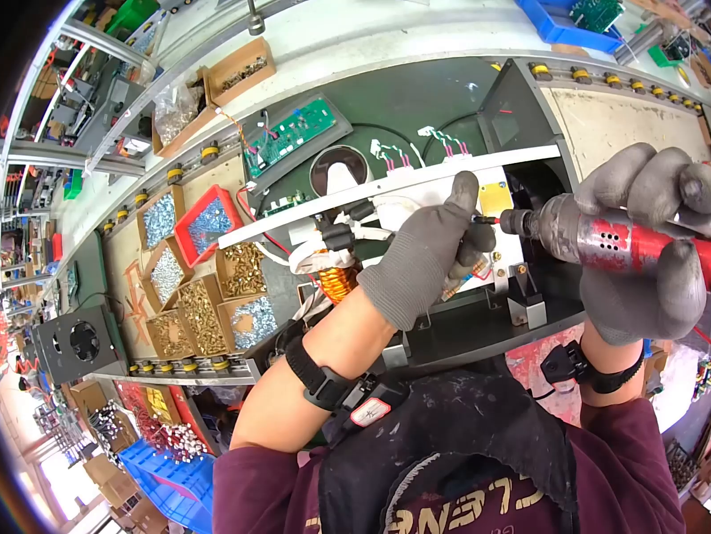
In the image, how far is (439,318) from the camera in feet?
1.58

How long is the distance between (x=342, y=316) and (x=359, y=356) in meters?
0.04

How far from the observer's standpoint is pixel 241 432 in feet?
0.70

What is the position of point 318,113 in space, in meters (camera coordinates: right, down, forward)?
(-0.082, -0.304, 0.481)

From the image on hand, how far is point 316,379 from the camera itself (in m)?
0.21

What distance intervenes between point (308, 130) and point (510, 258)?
0.42 meters

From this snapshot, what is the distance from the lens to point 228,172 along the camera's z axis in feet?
2.15

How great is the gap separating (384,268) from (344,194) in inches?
4.38

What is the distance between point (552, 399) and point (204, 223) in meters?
1.03

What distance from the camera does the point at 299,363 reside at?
0.21m

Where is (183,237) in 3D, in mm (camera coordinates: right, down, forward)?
(-495, -86, 669)

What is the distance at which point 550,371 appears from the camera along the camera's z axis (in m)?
0.19

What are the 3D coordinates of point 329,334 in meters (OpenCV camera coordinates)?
(-0.021, 0.053, 0.212)

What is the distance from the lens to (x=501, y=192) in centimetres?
27.6

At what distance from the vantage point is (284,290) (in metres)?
0.56

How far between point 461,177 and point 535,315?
0.601 ft

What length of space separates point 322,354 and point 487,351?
0.582ft

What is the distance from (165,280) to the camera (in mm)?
730
